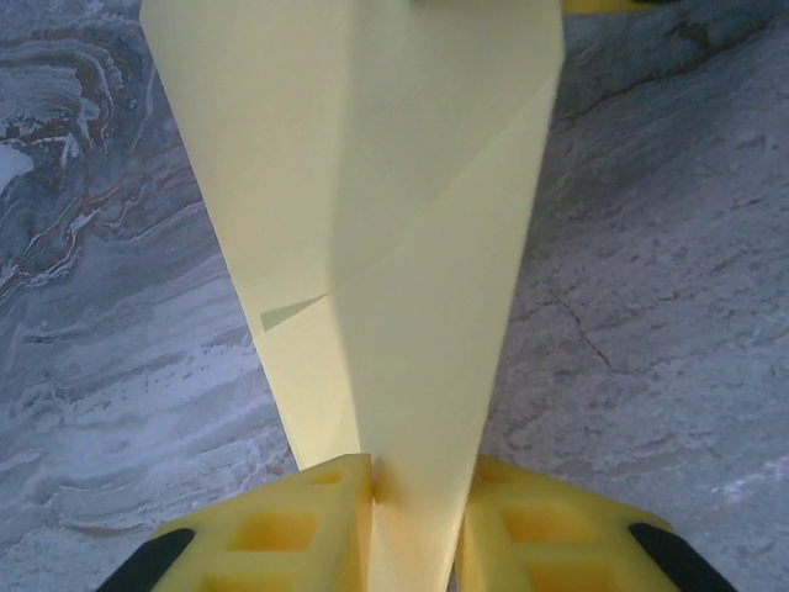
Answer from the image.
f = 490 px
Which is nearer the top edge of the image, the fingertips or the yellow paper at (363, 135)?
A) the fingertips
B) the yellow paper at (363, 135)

B

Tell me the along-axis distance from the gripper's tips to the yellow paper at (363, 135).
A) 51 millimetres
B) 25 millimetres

A

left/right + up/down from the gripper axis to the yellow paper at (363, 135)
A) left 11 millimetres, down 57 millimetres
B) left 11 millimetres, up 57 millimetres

B

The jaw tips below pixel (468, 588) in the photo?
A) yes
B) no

B

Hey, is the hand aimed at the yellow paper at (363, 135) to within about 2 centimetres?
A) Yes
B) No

B

